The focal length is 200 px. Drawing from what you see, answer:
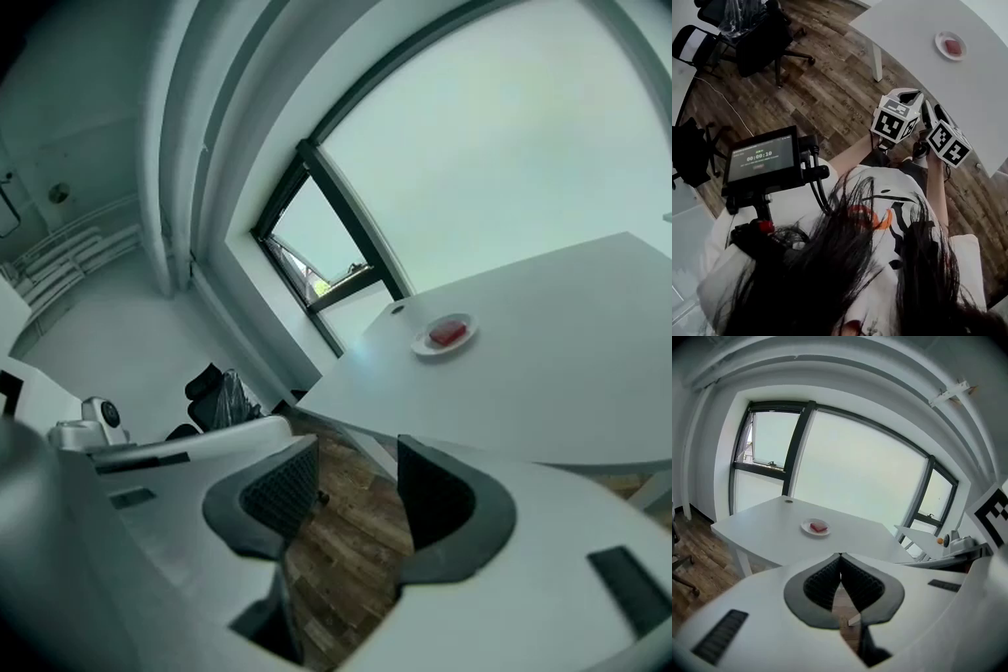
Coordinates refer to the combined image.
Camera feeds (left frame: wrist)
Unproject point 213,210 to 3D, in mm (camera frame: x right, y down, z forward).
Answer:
(-971, -967, 1277)

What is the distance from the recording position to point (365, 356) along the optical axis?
569 mm

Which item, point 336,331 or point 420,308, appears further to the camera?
point 336,331

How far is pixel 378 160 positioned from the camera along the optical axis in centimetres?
76.5

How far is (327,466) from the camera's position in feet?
4.128

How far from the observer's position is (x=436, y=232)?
2.687 feet

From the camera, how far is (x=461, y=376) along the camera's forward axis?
0.284 metres

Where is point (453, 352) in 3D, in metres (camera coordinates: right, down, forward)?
(0.225, 0.032, 0.342)

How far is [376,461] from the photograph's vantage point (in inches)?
22.41

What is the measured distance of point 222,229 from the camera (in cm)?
135.2

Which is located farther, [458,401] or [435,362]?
[435,362]

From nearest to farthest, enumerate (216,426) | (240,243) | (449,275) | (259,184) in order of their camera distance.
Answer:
(449,275) → (259,184) → (216,426) → (240,243)

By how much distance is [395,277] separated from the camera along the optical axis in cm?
105.0

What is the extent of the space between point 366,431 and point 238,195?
4.619 ft

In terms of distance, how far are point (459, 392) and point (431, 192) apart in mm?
908

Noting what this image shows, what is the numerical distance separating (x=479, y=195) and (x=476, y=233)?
0.574 ft

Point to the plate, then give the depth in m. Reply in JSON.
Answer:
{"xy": [423, 346], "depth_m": 0.405}

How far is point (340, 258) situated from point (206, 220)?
1156 mm
